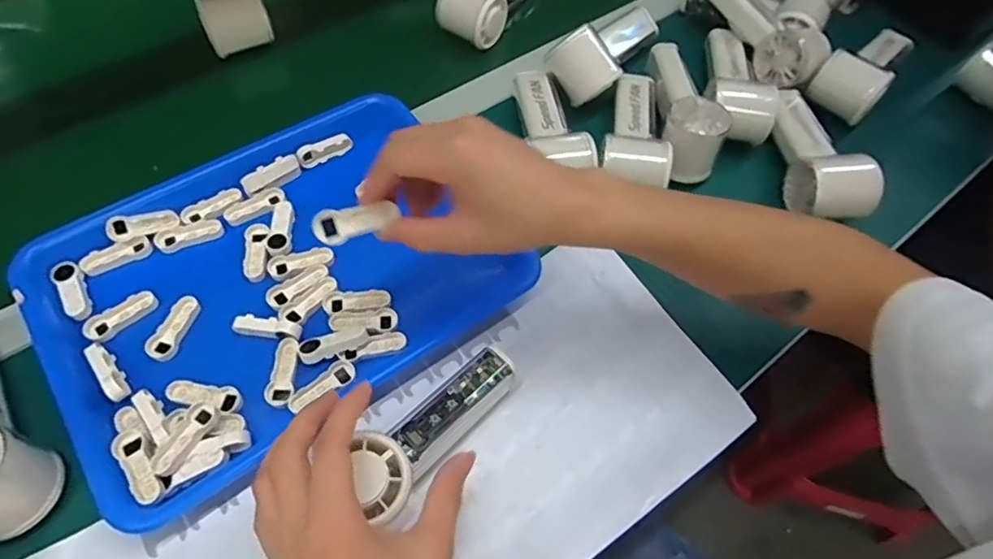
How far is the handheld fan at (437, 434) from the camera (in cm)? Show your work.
Opposite edges: (498, 349), (359, 502)
Actual size ≈ 13.4 cm
Apparent size = sqrt((498 - 359)^2 + (502 - 349)^2) = 207 px
Focal length ≈ 560 px
Depth = focal length * actual size / apparent size = 560 * 13.4 / 207 = 36.3 cm
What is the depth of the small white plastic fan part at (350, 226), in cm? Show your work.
Opposite edges: (312, 229), (400, 216)
Actual size ≈ 5.5 cm
Apparent size = sqrt((400 - 312)^2 + (229 - 216)^2) = 89 px
Depth = focal length * actual size / apparent size = 560 * 5.5 / 89 = 34.6 cm
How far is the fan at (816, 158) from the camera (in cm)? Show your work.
Opposite edges: (776, 116), (878, 206)
Actual size ≈ 12.5 cm
Apparent size = sqrt((878 - 776)^2 + (206 - 116)^2) = 136 px
Depth = focal length * actual size / apparent size = 560 * 12.5 / 136 = 51.5 cm
